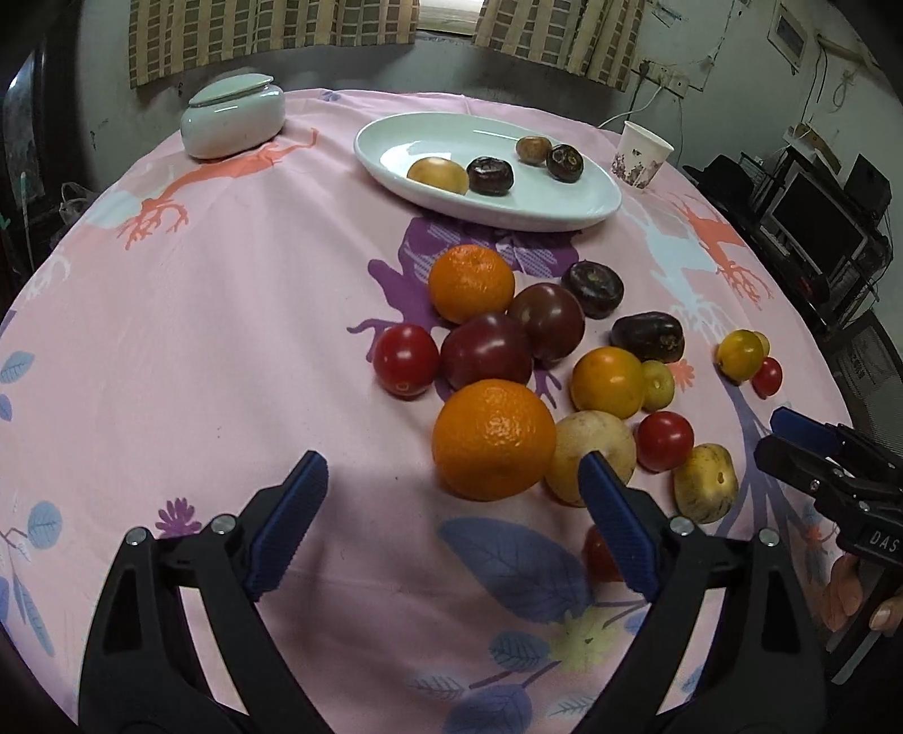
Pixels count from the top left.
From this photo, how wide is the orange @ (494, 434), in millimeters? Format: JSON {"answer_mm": 44}
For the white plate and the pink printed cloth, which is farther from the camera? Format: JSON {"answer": "white plate"}
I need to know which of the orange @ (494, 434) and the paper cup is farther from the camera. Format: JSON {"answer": "paper cup"}
